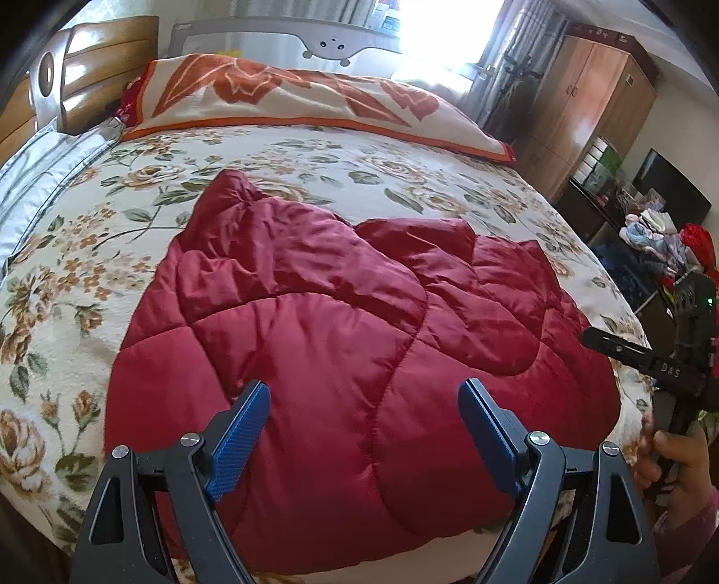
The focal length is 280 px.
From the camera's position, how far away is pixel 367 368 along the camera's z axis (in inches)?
6.58

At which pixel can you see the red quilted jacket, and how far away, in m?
[360, 324], 0.189 m

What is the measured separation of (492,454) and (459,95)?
215.5 centimetres

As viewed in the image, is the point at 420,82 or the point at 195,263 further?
the point at 420,82

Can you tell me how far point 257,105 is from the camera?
0.726m

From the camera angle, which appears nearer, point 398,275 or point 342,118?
point 398,275

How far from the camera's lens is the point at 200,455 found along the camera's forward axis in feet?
0.208

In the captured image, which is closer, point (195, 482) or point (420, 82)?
point (195, 482)

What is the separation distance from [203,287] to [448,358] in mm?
177

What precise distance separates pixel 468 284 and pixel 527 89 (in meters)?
2.883

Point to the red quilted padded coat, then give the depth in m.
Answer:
[342,360], 0.167 m

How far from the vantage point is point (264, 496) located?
111 mm

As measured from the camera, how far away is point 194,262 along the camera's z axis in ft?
0.607

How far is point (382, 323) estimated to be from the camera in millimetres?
195

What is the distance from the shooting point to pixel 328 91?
2.706ft

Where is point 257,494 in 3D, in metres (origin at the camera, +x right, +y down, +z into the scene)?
(-0.053, 0.098, 0.111)

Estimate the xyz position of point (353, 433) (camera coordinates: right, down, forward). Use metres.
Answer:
(-0.004, 0.071, 0.140)

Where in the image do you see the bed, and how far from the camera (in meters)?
(315, 153), 0.637 meters

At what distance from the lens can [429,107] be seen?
98.7cm

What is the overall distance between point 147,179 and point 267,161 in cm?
28.1
